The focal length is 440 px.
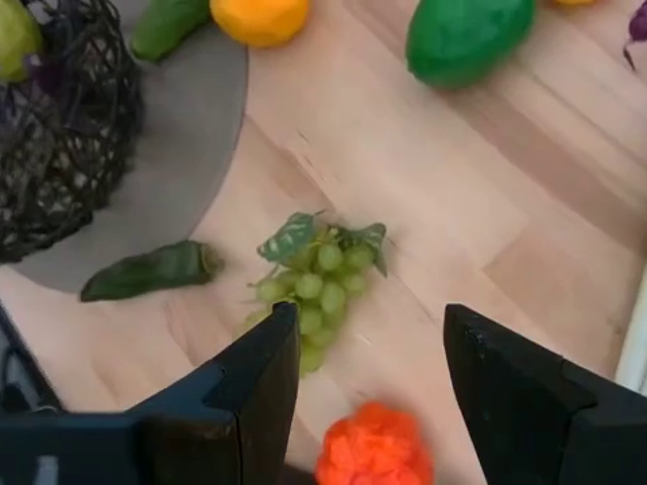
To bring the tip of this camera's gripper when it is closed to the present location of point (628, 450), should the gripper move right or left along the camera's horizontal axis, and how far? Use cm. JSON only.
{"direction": "right", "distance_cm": 2.1}

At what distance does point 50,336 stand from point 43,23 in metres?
0.32

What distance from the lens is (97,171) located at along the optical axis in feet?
1.25

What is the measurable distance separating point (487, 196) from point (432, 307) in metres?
0.09

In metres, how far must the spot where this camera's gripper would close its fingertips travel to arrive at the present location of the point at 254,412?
0.05

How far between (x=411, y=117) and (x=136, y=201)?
259 millimetres

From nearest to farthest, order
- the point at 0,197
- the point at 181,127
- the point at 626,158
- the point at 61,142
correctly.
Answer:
the point at 626,158, the point at 61,142, the point at 181,127, the point at 0,197

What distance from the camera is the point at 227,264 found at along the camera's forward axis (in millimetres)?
371

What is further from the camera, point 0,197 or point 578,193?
point 0,197

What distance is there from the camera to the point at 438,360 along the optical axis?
1.003 ft

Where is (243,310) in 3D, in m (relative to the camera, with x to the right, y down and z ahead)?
(-0.066, 0.056, 0.363)

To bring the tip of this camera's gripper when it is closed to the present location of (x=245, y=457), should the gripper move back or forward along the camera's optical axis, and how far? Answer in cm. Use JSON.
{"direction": "back", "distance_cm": 4.8}

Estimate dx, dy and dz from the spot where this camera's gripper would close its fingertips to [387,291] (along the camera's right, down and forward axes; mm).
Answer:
(34, 17, 212)

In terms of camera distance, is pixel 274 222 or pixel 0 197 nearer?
pixel 274 222

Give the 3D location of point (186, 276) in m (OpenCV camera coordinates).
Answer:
(-0.110, 0.028, 0.353)

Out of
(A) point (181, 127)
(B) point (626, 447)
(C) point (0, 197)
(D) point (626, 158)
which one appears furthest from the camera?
(C) point (0, 197)

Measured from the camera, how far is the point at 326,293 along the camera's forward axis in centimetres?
29.1

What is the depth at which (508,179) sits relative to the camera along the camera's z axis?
293mm

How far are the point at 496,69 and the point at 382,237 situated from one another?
14.2 centimetres

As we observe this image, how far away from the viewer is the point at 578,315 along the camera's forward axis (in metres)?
0.28

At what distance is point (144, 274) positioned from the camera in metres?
0.37

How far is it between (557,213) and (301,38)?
0.24 m

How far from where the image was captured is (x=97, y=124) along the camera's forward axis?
1.206ft

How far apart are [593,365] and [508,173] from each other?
0.446 ft

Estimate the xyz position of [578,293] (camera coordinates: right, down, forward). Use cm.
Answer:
(16.5, 3.3, 27.5)

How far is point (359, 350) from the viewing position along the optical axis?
1.072 feet

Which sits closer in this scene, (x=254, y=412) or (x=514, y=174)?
(x=254, y=412)
